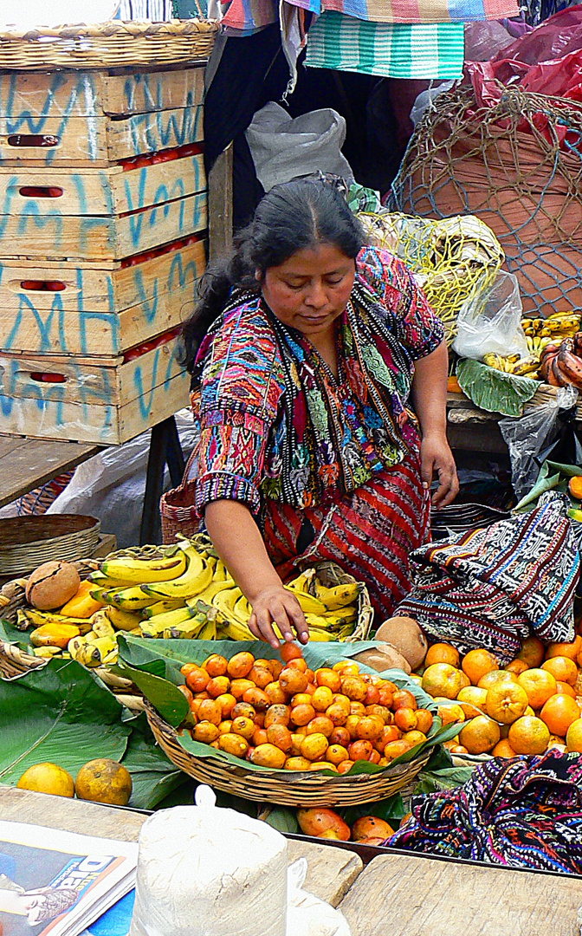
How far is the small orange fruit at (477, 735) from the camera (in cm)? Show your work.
Opposite edges: (458, 736), (500, 735)
True span ~ 9.2 cm
Span in pixels = sqrt((500 - 458)**2 + (736 - 735)**2) = 42 px
Focal length ~ 920 px
Distance = focal length * true span / span in pixels = 920 * 9.2 / 42 = 201.5 cm
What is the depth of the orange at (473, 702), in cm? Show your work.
Opposite edges: (471, 685), (471, 718)
True span ~ 7.8 cm
Span in pixels = 718 - 685 = 33 px
Distance = focal length * true span / span in pixels = 920 * 7.8 / 33 = 217.5 cm
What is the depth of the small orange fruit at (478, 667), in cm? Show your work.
Opposite edges: (466, 676), (493, 655)
True span ~ 8.9 cm
Span in pixels = sqrt((493 - 466)**2 + (676 - 655)**2) = 34 px
Distance = focal length * true span / span in pixels = 920 * 8.9 / 34 = 240.8 cm
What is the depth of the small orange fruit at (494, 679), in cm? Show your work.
Opposite edges: (476, 685), (516, 675)
True span ~ 10.3 cm
Span in pixels = sqrt((516 - 476)**2 + (685 - 675)**2) = 41 px
Distance = focal length * true span / span in pixels = 920 * 10.3 / 41 = 231.1 cm
